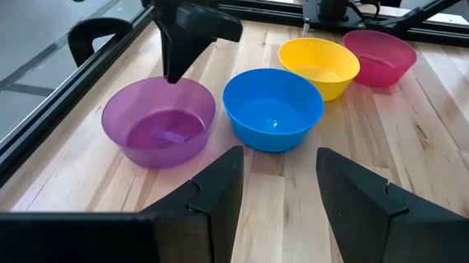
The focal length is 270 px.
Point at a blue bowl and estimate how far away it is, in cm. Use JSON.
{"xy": [274, 105], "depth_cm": 37.4}
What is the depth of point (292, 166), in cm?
31.2
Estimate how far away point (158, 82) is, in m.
0.340
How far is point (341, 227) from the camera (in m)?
0.084
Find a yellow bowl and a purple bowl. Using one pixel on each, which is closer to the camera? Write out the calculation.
Yellow bowl: at (312, 57), depth ≈ 44.9 cm
Purple bowl: at (158, 113), depth ≈ 35.0 cm
Comparison: 35.0 < 44.9
Closer to the camera: purple bowl
